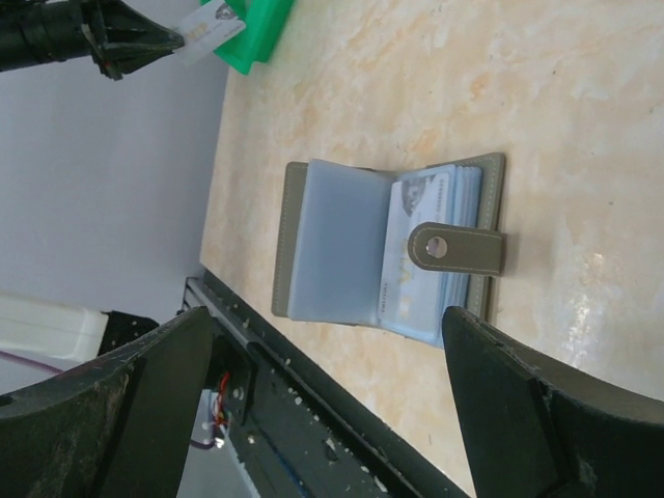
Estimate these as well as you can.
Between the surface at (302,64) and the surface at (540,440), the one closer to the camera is the surface at (540,440).
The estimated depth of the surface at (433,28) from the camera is 29 cm.
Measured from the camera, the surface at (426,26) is 29 cm away.
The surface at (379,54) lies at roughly 34 cm from the camera.
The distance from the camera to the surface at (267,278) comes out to 48 cm.
